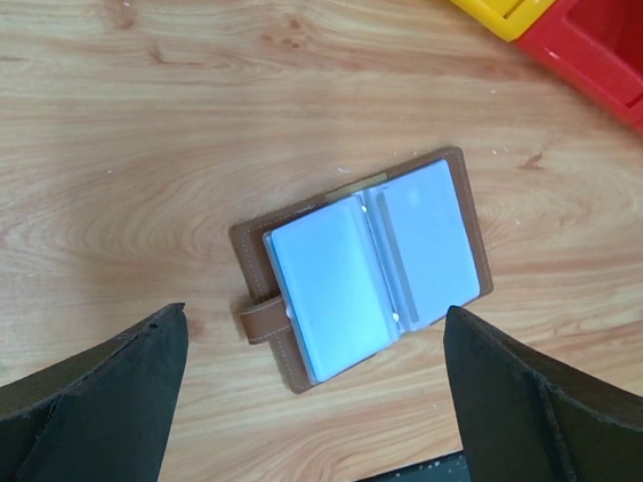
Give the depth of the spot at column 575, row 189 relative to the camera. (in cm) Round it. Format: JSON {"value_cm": 37}
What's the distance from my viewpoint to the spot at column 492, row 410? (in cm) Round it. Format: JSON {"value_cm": 11}
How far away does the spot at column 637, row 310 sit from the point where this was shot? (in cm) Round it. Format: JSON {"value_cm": 42}
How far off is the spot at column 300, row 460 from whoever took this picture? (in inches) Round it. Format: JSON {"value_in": 12}
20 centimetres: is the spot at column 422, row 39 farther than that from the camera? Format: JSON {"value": true}
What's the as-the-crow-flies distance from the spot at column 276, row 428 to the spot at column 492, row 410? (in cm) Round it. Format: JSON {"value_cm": 21}
